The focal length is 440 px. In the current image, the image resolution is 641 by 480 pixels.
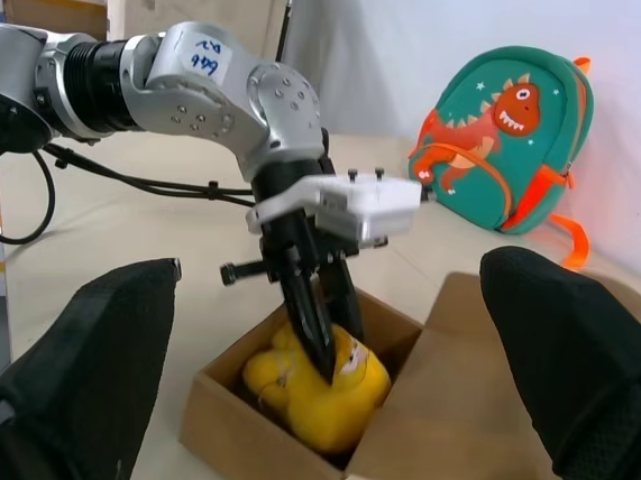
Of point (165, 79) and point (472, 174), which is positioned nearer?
point (165, 79)

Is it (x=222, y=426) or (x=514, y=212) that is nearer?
(x=222, y=426)

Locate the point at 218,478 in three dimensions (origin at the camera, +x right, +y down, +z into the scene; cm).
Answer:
(-5.4, 12.6, 22.7)

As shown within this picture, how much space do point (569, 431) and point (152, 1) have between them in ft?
4.042

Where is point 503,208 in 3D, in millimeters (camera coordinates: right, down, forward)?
(269, -47, 655)

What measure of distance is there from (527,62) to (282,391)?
65.4 centimetres

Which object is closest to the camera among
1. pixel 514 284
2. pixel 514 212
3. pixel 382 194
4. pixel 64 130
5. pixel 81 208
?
pixel 514 284

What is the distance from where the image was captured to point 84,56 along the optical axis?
0.866 ft

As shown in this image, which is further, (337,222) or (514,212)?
(514,212)

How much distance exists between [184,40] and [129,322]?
22.2 cm

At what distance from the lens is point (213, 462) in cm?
22.9

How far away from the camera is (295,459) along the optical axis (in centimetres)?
20.5

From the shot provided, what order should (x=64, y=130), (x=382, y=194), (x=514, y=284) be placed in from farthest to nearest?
(x=64, y=130) > (x=382, y=194) > (x=514, y=284)

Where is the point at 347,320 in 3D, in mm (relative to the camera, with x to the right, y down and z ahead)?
(16, 51, 278)

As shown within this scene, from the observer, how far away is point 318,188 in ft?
0.755

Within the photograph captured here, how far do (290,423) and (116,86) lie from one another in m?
0.223

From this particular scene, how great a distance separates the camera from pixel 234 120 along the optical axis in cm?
26.0

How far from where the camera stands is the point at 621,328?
0.212 feet

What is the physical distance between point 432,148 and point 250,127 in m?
0.524

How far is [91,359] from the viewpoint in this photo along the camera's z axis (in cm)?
6.0

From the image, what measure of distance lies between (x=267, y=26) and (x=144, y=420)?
132.4 centimetres

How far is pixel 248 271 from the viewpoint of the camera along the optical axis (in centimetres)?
25.7

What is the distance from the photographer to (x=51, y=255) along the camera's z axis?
36.1cm
